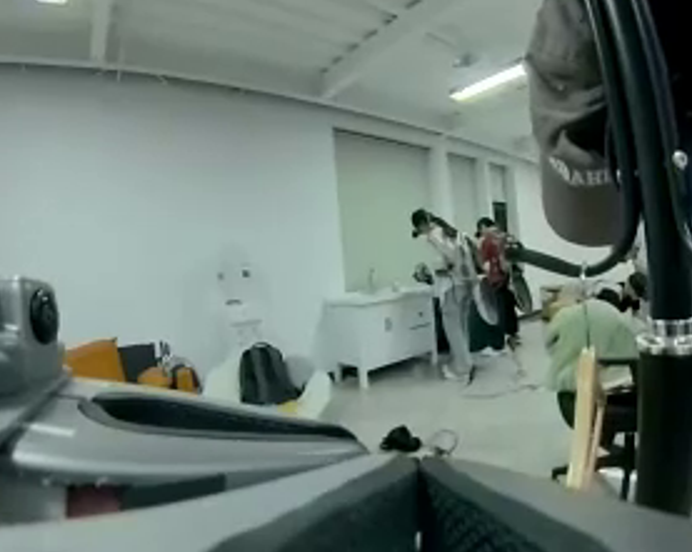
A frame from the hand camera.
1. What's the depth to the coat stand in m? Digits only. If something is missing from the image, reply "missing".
0.20
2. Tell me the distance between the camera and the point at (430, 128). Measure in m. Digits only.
4.19
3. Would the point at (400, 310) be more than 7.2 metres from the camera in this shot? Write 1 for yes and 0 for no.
0
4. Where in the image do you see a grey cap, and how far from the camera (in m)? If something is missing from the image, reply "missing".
(583, 121), 0.27 metres
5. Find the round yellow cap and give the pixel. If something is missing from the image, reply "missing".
missing
